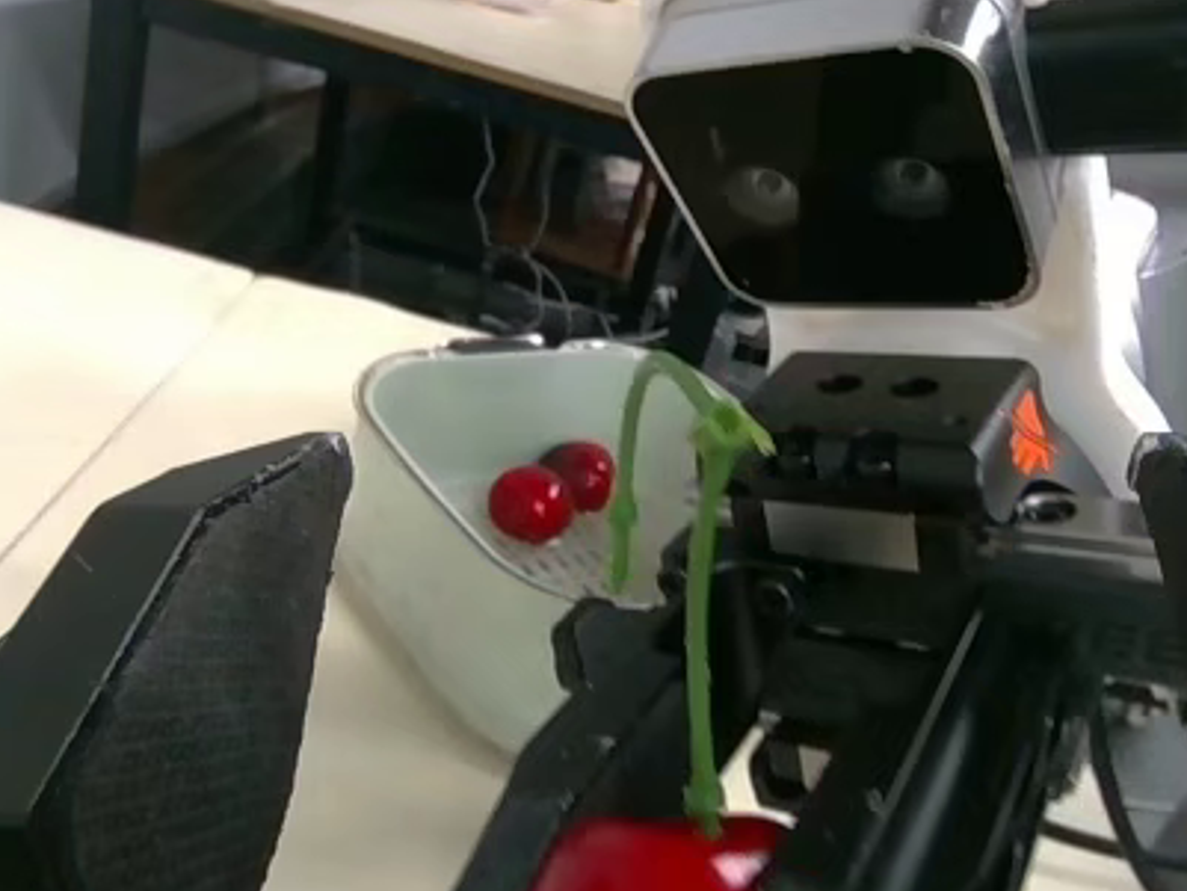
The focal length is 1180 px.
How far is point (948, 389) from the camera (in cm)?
14.4
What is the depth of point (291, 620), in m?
0.087
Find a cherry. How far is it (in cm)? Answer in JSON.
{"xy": [531, 504], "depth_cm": 42.7}
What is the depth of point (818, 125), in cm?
12.8
